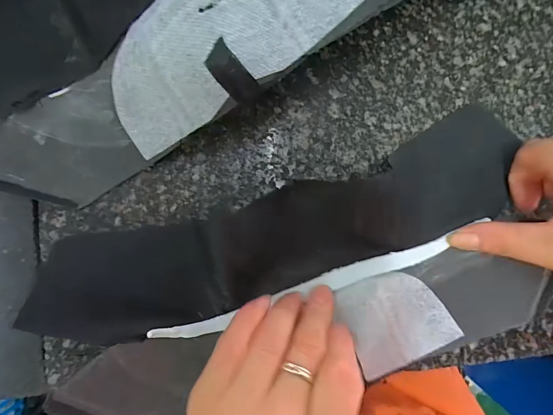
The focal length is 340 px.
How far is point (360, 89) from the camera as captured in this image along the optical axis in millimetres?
225

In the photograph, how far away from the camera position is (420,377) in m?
0.322

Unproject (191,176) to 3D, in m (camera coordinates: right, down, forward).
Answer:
(-0.055, -0.020, 0.218)

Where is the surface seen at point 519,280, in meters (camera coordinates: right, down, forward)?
(0.156, 0.047, 0.217)

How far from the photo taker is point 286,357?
0.549 ft

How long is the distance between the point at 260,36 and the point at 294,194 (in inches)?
3.30

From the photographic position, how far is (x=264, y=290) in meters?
0.211

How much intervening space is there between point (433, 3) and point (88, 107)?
23.3cm

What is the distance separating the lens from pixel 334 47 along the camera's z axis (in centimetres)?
22.5

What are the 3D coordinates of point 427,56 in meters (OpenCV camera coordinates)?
(0.102, -0.102, 0.228)

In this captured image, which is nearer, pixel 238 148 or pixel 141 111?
pixel 141 111

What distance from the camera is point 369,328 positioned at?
0.631 feet

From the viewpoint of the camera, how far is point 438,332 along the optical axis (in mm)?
211

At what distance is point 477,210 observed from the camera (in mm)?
226

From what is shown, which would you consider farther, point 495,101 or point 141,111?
point 495,101

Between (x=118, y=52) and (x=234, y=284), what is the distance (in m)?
0.143

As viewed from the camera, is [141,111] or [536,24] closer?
[141,111]

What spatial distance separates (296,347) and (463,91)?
0.199m

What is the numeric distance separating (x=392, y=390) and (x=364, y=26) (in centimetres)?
30.9

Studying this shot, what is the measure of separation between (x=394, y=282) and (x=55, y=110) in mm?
229

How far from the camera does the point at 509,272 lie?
0.714 feet
